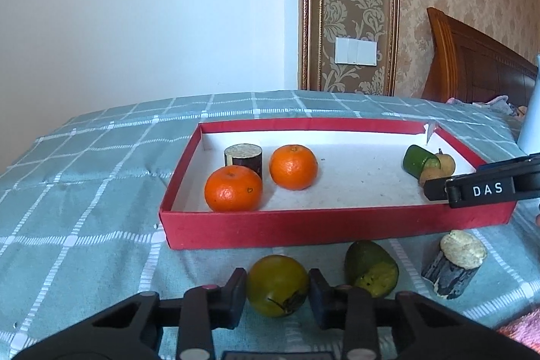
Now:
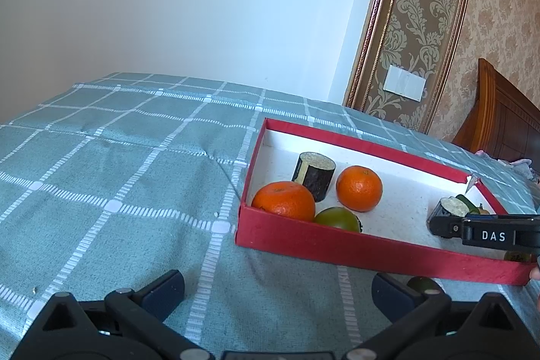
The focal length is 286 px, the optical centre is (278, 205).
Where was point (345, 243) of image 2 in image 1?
[267, 224]
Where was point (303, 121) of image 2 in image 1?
[247, 116]
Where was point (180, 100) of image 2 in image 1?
[129, 128]
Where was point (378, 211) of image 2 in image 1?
[322, 183]
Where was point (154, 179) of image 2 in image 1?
[104, 208]
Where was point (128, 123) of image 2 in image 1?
[82, 162]
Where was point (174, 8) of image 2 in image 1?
[113, 41]
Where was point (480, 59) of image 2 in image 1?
[428, 9]
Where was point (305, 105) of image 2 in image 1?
[253, 99]
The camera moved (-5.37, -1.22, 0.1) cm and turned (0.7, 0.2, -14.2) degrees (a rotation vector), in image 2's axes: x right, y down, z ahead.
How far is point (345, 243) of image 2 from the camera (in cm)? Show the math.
Match in image 1: (267, 224)
Lens distortion: small
Corrected for the turn = (267, 224) rotated by (-0.7, -0.2, 14.2) degrees = (261, 224)
Shift in x = 261 - 345 = -84 px
Pixels from centre = 261 - 278 = -17 px
Depth = (focal length · move right - pixels from centre · move ahead) / shift = (286 · (-5.37) - (-17) · 0.1) / (-84) = (-1535.82 - (-1.7)) / (-84) = -1534.12 / (-84) = 18.3 cm
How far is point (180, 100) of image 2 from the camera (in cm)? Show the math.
Match in image 1: (129, 128)
Lens distortion: too large to triangulate
Estimated depth ≈ 42.8 cm
